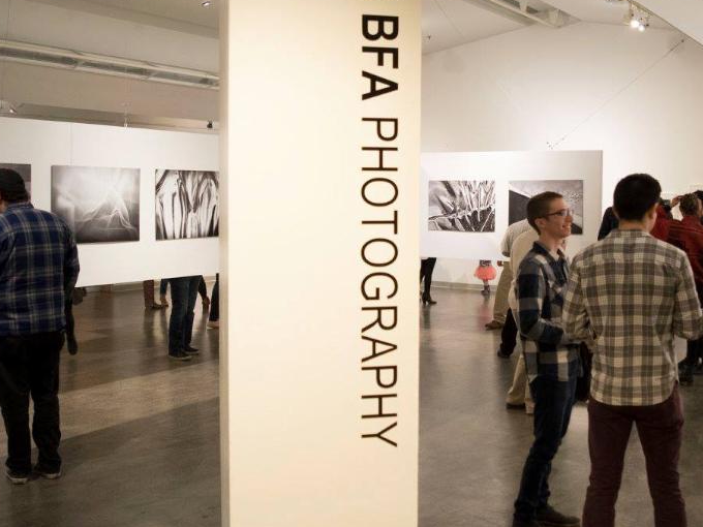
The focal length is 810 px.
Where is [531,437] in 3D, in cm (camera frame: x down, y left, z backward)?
(125, -130, -581)

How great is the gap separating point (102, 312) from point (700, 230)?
8523mm

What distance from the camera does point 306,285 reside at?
92.0 inches

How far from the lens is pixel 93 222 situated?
801 cm

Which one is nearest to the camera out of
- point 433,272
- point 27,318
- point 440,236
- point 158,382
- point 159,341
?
point 27,318

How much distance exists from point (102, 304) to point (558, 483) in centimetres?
971

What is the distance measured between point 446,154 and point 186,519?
856cm

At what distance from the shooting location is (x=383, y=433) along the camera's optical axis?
96.7 inches

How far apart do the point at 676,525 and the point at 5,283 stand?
153 inches

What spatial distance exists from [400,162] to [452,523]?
265 cm

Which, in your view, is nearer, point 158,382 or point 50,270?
point 50,270

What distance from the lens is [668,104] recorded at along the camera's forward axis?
13141mm

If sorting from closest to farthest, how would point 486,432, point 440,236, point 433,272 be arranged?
point 486,432, point 440,236, point 433,272

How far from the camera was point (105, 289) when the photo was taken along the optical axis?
14.7 meters

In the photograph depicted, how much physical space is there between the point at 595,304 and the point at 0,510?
3512mm

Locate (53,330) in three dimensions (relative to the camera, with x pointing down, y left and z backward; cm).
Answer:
(41, 184, -509)

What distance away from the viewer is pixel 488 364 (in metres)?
8.46

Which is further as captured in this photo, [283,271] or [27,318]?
[27,318]

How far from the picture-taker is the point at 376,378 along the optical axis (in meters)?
2.44

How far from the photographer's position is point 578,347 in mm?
3928

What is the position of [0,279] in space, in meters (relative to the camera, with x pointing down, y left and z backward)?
(0.09, 2.09, -4.92)

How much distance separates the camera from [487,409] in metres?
6.66
